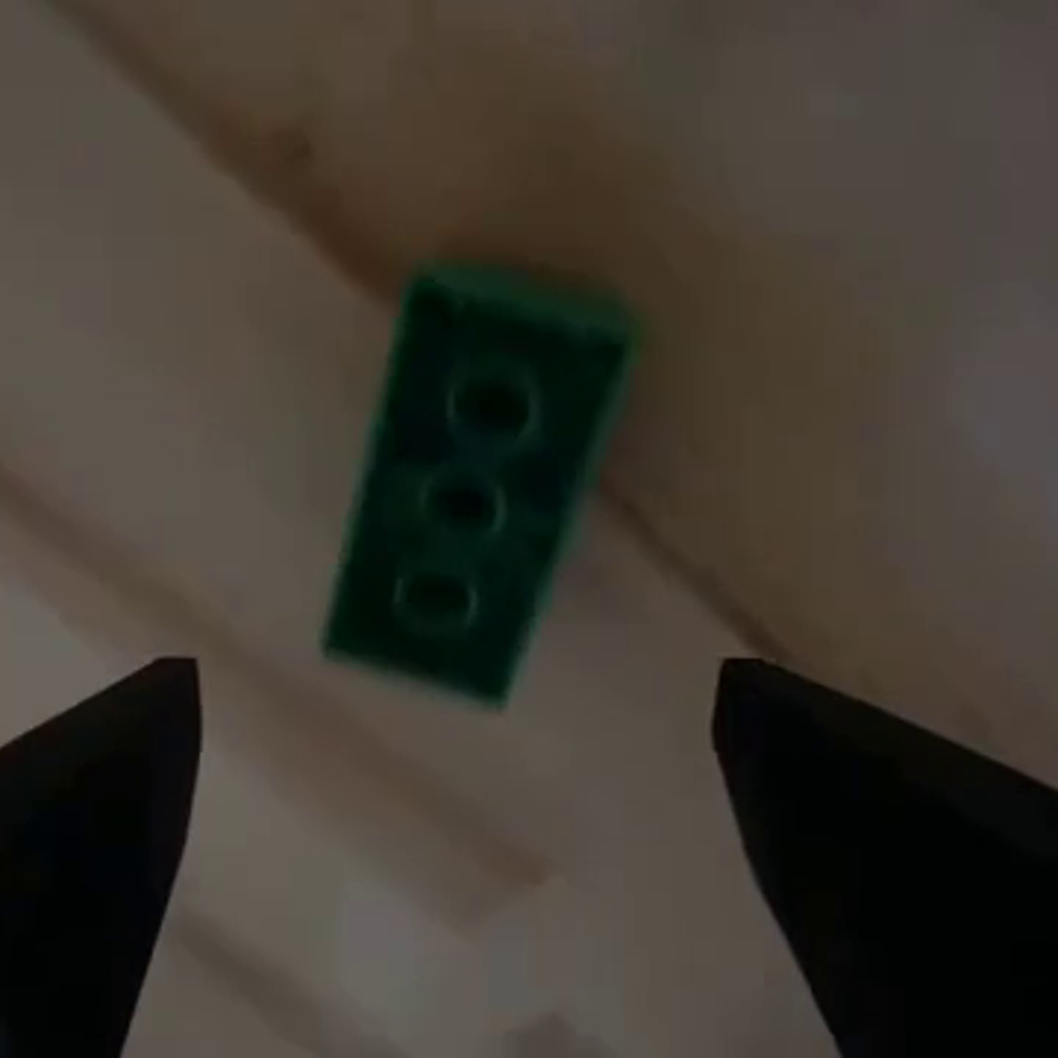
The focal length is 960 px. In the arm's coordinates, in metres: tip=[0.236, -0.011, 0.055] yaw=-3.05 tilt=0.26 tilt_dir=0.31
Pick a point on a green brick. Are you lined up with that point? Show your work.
Green brick: pixel (477, 512)
Going straight down, the gripper lands at: (526, 573)
Gap right in the image ≈ -0.007 m
Gap up in the image ≈ 0.009 m
Image right, in the arm's axes = (cos(yaw), sin(yaw)) = (cos(-3.05), sin(-3.05)) = (-0.996, -0.091)
Image up, in the arm's axes = (-sin(yaw), cos(yaw)) = (0.091, -0.996)
Move = gap right × image right + gap up × image up = -0.007 × (-0.996, -0.091) + 0.009 × (0.091, -0.996) = (0.008, -0.008) m
New position = tip + move = (0.236, -0.011) + (0.008, -0.008) = (0.244, -0.019) m
Length of the move = √(0.008² + (-0.008)²) = 0.011 m
Lined up (within 0.02 m)? 0.011 < 0.02, so yes
